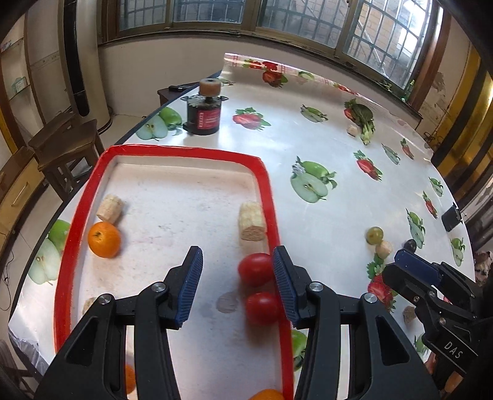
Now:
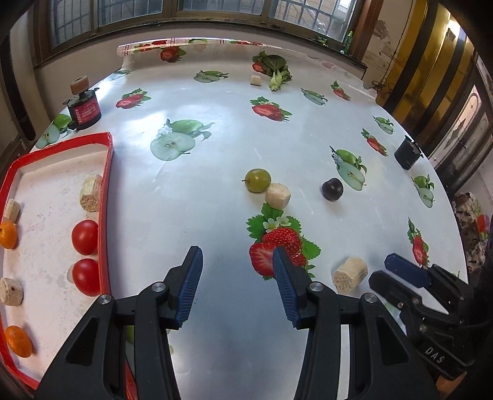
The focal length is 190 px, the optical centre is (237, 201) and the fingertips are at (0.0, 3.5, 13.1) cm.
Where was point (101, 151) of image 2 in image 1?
[243, 172]
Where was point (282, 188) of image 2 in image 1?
[389, 244]
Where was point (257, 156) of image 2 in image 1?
[369, 212]
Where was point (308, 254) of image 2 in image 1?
[393, 293]
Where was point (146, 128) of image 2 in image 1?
[279, 160]
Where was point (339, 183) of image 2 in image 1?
[415, 243]
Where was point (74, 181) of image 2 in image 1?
[214, 198]
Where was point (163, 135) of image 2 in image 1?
[298, 173]
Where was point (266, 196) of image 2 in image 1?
[377, 248]
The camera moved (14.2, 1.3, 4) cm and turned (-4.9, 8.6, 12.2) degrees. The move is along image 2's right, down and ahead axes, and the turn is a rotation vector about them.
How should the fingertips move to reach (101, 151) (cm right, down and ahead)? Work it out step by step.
In image 1: (243, 172)
Lens distortion: too large to triangulate
Depth by eye ≈ 20.3 cm
Right of the camera ≈ -18.3 cm
Down from the camera ≈ -6.9 cm
Offset = (right, down, depth) − fingertips = (-18.3, -6.9, 20.3) − (0.0, 3.5, 13.1) = (-18.3, -10.4, 7.2) cm
Between the fingers? no
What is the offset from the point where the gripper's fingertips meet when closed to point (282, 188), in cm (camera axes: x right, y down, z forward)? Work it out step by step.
In image 1: (389, 244)
Lens distortion: too large to triangulate
Depth by eye ≈ 19.4 cm
Right of the camera = (x − centre x) × depth ÷ focal length = (282 − 237) × 19.4 ÷ 190 = 4.6 cm
Down from the camera = (y − centre y) × depth ÷ focal length = (188 − 201) × 19.4 ÷ 190 = -1.3 cm
Offset = (right, down, depth) − fingertips = (4.6, -1.3, 19.4) − (0.0, 3.5, 13.1) = (4.6, -4.8, 6.3) cm
Between the fingers? no
